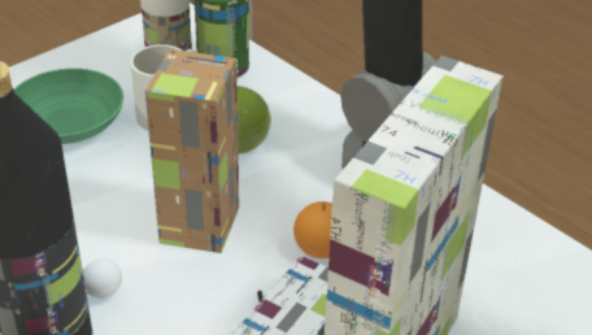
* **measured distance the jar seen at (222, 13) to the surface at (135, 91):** 147 mm
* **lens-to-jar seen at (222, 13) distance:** 1176 mm
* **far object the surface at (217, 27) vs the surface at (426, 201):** The surface at (217, 27)
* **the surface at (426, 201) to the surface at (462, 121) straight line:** 74 mm
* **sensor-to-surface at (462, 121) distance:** 704 mm
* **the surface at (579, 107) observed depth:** 2563 mm
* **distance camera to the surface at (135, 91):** 1142 mm
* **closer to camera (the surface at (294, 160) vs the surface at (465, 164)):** The surface at (465, 164)
